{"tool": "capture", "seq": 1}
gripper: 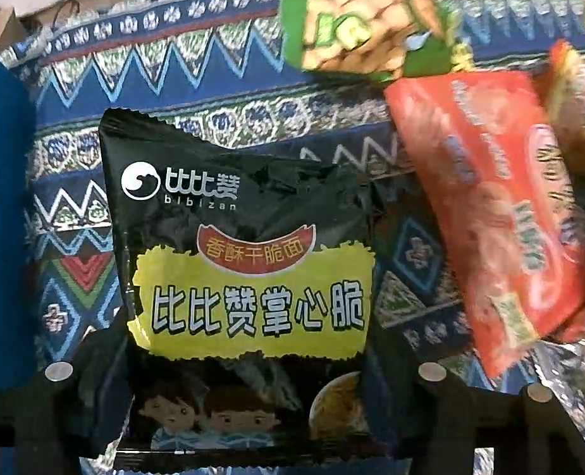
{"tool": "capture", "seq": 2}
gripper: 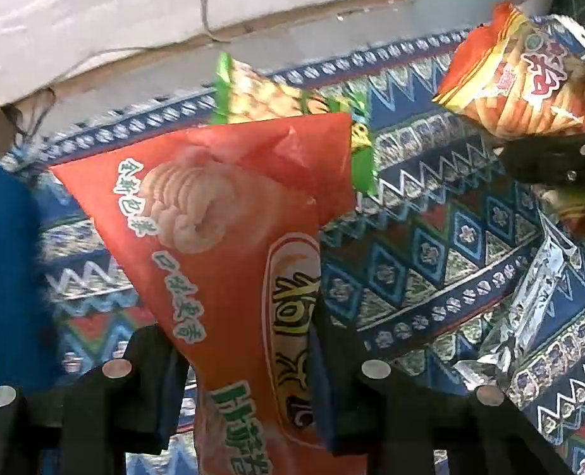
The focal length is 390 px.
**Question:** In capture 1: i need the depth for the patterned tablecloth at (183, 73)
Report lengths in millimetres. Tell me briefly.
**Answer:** About 195 mm.

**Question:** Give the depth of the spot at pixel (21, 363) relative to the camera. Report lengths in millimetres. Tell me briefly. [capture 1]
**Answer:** 137 mm, roughly.

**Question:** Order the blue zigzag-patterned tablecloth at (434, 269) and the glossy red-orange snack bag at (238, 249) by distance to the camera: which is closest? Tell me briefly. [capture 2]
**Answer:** the glossy red-orange snack bag

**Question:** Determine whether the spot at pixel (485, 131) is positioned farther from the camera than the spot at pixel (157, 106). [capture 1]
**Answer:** No

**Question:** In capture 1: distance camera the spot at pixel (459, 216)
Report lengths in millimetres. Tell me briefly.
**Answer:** Estimated at 170 mm.

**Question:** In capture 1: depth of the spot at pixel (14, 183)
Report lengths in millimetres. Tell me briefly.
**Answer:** Roughly 161 mm from the viewpoint.

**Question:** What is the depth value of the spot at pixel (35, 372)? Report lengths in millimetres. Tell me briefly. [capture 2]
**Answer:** Close to 185 mm.

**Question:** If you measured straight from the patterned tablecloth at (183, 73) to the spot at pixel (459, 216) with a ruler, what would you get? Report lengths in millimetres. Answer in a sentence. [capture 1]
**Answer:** They're about 162 mm apart.

